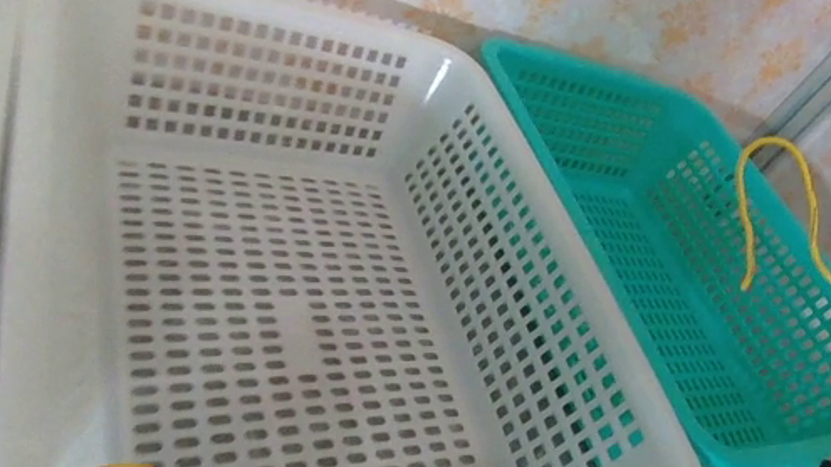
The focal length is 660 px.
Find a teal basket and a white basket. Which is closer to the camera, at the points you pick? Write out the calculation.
Teal basket: at (783, 378), depth ≈ 51.9 cm
White basket: at (303, 283), depth ≈ 39.0 cm
Comparison: 39.0 < 51.9
Answer: white basket
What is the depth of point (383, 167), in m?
0.49
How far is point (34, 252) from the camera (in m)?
0.22
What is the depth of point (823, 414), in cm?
49.3
